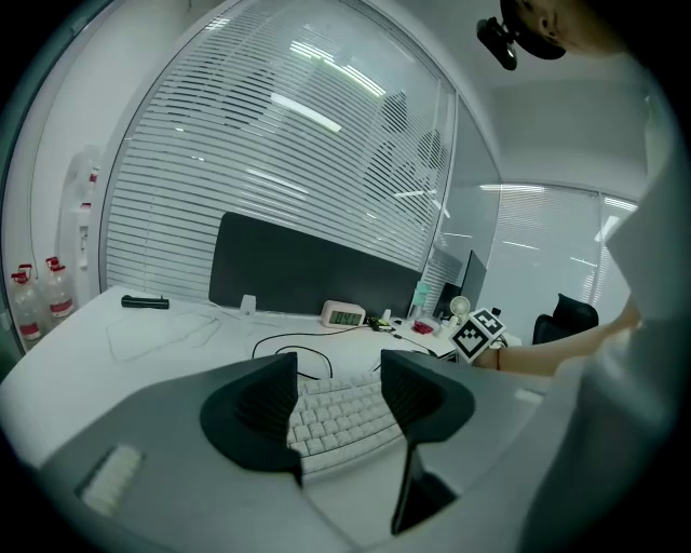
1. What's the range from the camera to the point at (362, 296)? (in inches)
That's 23.2in.
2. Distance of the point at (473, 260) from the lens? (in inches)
32.1in or so.
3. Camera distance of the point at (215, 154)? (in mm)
Roughly 296mm from the viewpoint.
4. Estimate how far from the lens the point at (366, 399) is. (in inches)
It's about 8.8in away.
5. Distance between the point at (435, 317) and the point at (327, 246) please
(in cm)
Somewhere around 89.3cm.
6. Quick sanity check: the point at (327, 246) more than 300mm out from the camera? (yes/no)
Yes.
